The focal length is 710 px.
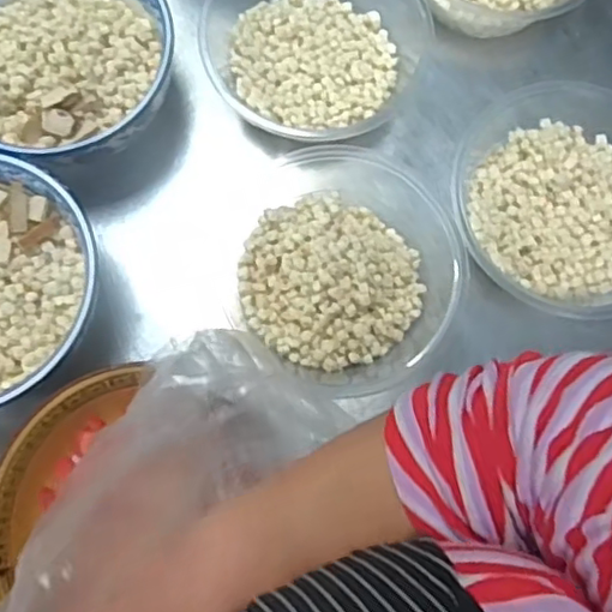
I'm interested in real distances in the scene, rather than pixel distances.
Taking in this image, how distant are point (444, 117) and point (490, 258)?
5.52 inches

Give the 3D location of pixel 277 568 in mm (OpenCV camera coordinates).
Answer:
(-13, 120, 345)

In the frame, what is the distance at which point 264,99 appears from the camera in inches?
20.65

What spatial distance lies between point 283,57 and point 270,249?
156mm

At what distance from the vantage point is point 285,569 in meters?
0.344

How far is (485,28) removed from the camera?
0.560m

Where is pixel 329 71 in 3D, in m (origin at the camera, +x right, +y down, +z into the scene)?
(0.018, -0.180, 0.528)

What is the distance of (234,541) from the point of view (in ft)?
1.157

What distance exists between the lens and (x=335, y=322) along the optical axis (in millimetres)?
498

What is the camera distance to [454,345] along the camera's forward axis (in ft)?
1.719

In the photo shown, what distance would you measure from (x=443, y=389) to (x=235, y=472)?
14.8 centimetres

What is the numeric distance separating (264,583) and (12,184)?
12.34 inches

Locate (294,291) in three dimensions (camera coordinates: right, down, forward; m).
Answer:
(-0.008, -0.012, 0.493)

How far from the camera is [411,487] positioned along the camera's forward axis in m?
0.324

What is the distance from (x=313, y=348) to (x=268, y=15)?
0.261 m

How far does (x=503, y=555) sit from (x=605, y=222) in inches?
12.35

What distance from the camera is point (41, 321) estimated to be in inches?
19.09

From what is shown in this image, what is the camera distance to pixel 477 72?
58.1cm
